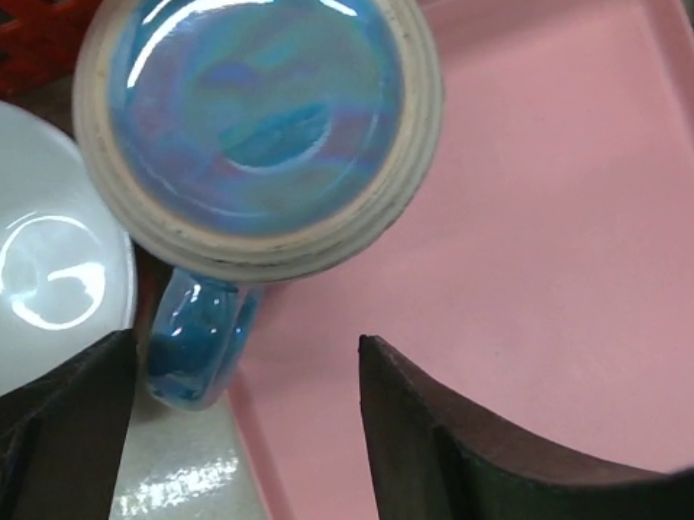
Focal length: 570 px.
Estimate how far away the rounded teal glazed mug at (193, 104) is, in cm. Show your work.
True size ≈ 7.6 cm
Endpoints: (98, 9), (346, 257)
Size in pixels = √((346 - 98)² + (257 - 9)²) = 351 px
Depth = focal length × true size / size in pixels = 570 × 7.6 / 351 = 12.3 cm
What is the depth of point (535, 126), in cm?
22.8
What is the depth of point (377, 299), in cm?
23.1
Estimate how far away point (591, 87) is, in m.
0.227
